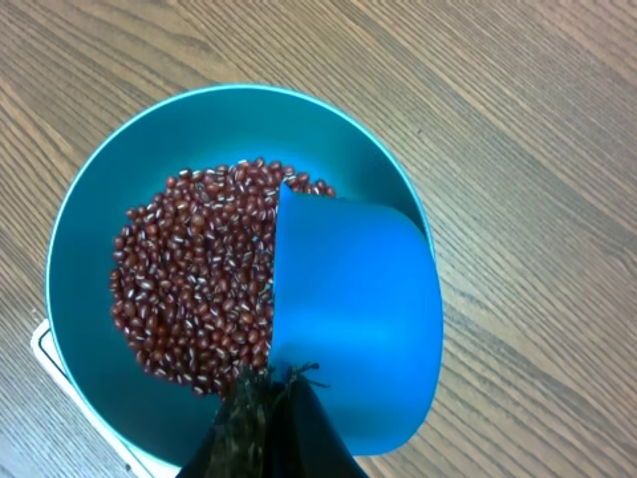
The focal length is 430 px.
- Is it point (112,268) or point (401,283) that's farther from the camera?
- I'd go with point (112,268).
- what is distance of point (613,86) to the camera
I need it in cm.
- I'd estimate 30.5 centimetres.
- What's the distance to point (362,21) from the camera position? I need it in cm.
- Its depth is about 30.1 centimetres.
